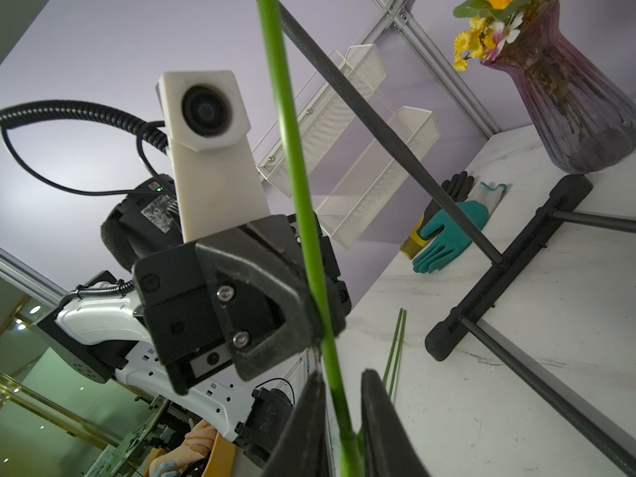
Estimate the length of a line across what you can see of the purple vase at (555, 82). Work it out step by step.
True size ~ 21.0 cm
Endpoints: (519, 34), (616, 162)
Apparent size = sqrt((616 - 519)**2 + (162 - 34)**2) = 161 px
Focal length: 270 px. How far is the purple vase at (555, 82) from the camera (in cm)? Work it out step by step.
Distance = focal length * true size / apparent size = 270 * 21.0 / 161 = 35.2 cm
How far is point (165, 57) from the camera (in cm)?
59.4
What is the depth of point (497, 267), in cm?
37.9
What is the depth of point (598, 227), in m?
0.33
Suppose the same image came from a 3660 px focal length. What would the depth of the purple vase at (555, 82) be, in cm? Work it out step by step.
Distance = focal length * true size / apparent size = 3660 * 21.0 / 161 = 477.4 cm
